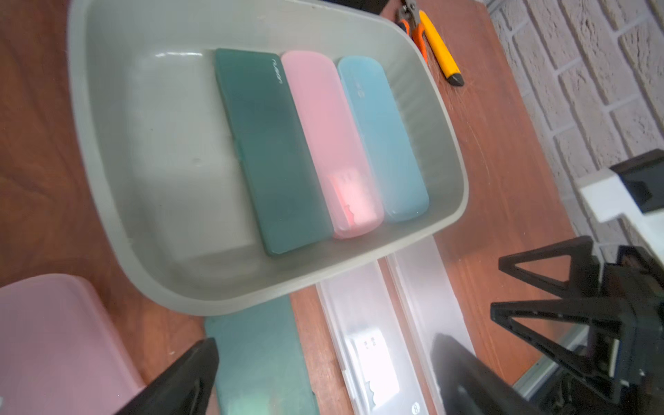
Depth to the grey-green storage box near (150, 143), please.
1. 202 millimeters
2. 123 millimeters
1.
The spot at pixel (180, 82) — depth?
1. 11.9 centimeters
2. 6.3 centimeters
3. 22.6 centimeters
3.
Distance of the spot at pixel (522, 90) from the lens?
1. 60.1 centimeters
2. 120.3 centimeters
1.
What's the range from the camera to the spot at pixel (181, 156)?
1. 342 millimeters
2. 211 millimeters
2.
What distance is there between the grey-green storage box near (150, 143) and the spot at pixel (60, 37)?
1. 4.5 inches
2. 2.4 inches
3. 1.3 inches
1.
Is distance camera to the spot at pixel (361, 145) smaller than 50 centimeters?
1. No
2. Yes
2.
